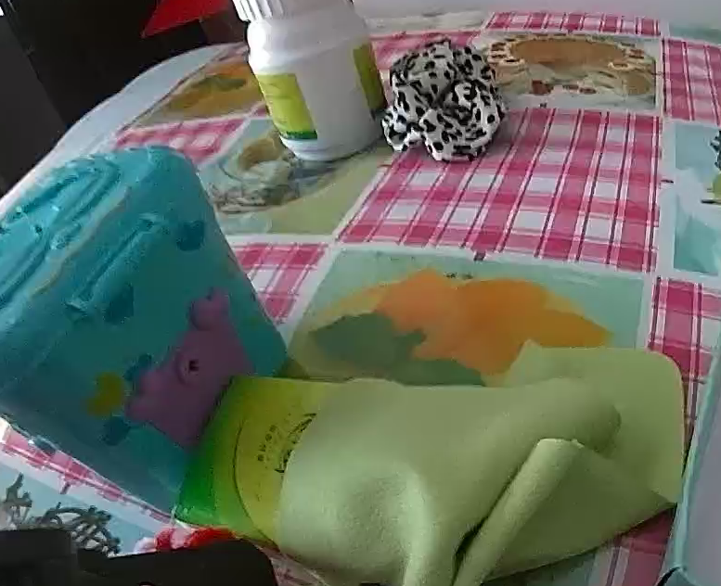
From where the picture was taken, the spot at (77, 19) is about 615 millimetres away.
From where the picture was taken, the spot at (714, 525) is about 107 millimetres away.
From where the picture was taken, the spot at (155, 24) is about 648 millimetres away.
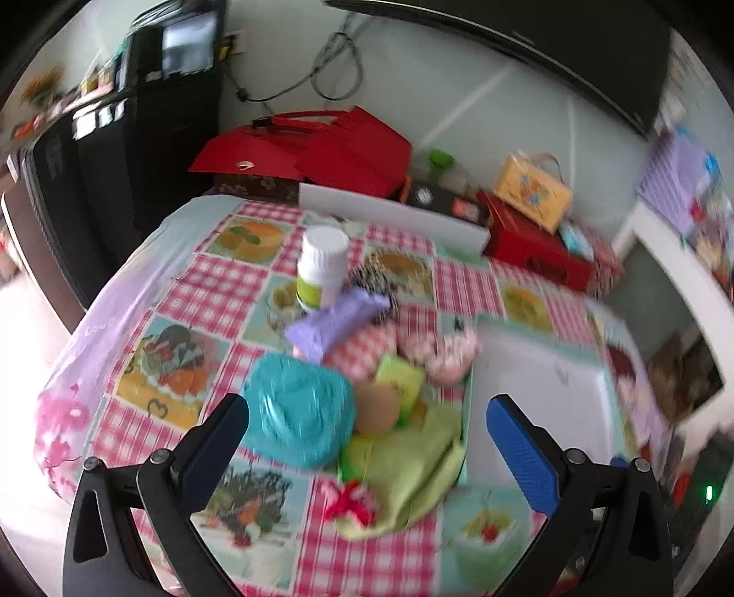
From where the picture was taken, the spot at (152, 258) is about 348 millimetres away.
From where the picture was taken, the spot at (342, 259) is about 301 millimetres away.
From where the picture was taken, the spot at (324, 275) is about 305 millimetres away.
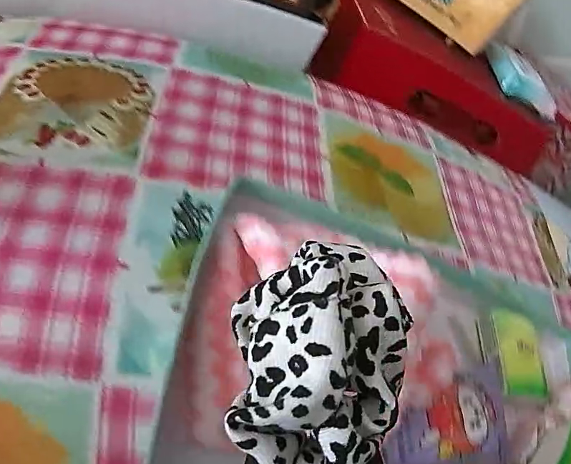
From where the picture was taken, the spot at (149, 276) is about 214 millimetres away.
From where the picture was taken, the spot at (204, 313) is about 193 millimetres away.
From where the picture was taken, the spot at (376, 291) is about 104 millimetres away.
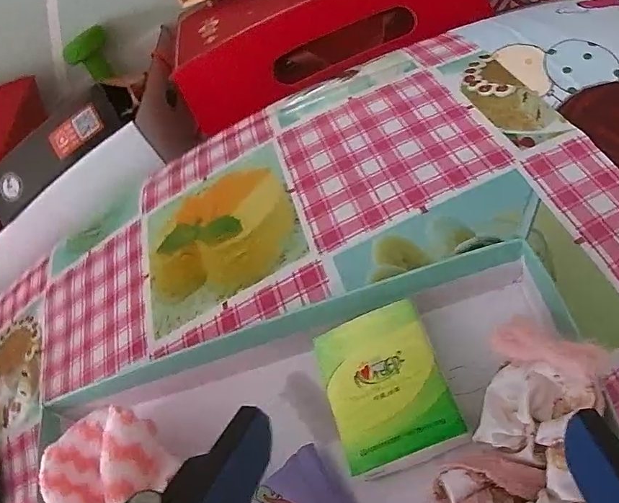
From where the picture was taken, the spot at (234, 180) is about 314 millimetres away.
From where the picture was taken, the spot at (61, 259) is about 367 millimetres away.
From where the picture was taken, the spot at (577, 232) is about 189 millimetres away.
